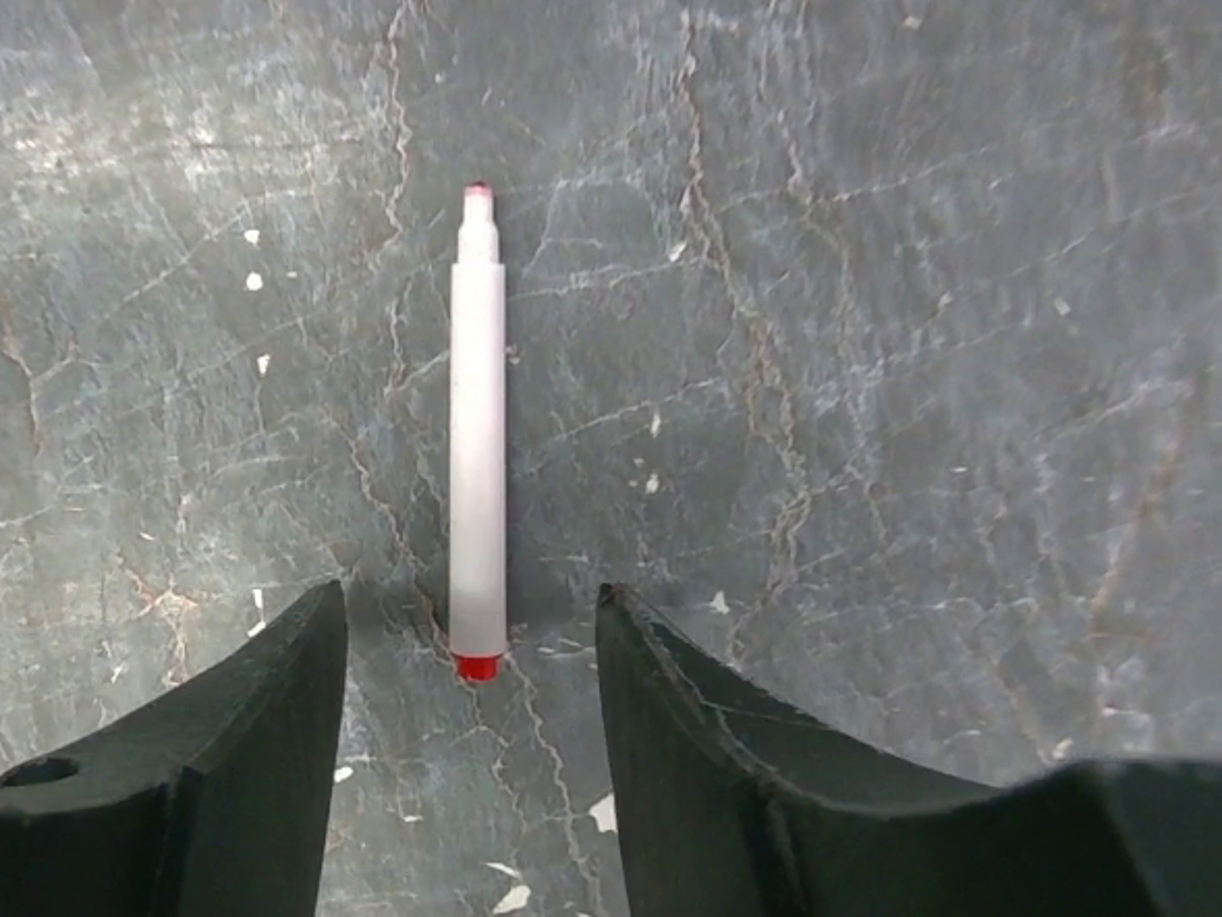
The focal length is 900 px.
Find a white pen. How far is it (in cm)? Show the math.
Position in the image: (476, 279)
Edge pixels: (475, 183), (478, 679)
Apparent size = sqrt((478 - 475)^2 + (679 - 183)^2) = 496 px
Actual size: about 8.3 cm
Distance = focal length * actual size / apparent size = 900 * 8.3 / 496 = 15.1 cm
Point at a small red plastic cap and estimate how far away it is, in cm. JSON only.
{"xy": [476, 669], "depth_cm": 15.6}
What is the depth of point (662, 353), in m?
0.158
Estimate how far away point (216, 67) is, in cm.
14.4
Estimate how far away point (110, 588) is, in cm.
15.8
